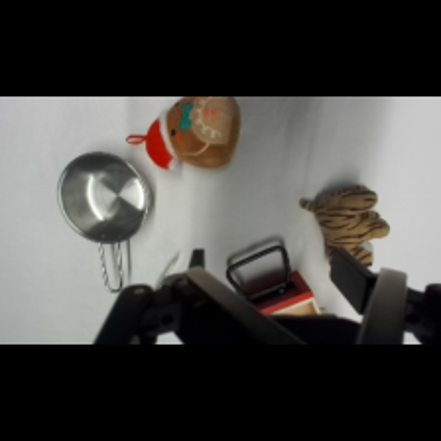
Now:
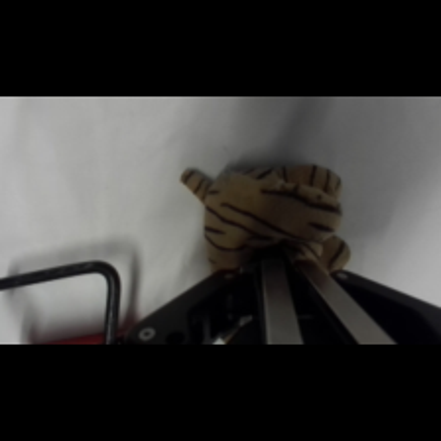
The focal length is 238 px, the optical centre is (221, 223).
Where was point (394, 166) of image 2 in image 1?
[383, 174]
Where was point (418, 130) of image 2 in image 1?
[389, 157]
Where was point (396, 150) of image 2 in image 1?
[382, 168]
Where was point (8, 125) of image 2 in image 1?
[219, 200]
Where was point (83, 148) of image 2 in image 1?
[250, 201]
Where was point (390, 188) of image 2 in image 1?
[383, 183]
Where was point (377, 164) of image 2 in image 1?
[375, 175]
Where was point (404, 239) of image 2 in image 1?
[396, 203]
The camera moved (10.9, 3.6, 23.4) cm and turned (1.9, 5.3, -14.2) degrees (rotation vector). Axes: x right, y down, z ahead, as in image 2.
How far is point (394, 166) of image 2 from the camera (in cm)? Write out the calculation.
In image 1: (383, 174)
Lens distortion: small
Without the rotation = (383, 174) rotated by (-1.9, -5.3, 14.2) degrees = (358, 221)
Parallax in y = 221 - 166 = 55 px
Pixels from centre = 221 - 223 = -2 px
Depth = (focal length * move down - pixels from centre * move ahead) / parallax = (238 * 3.6 - (-2) * 23.4) / 55 = (856.8 - (-46.8)) / 55 = 903.6 / 55 = 16.4 cm
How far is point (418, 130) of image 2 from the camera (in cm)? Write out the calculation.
In image 1: (389, 157)
Lens distortion: small
Without the rotation = (389, 157) rotated by (-1.9, -5.3, 14.2) degrees = (366, 207)
Parallax in y = 207 - 130 = 77 px
Pixels from centre = 207 - 223 = -16 px
Depth = (focal length * move down - pixels from centre * move ahead) / parallax = (238 * 3.6 - (-16) * 23.4) / 77 = (856.8 - (-374.4)) / 77 = 1231.2 / 77 = 16.0 cm
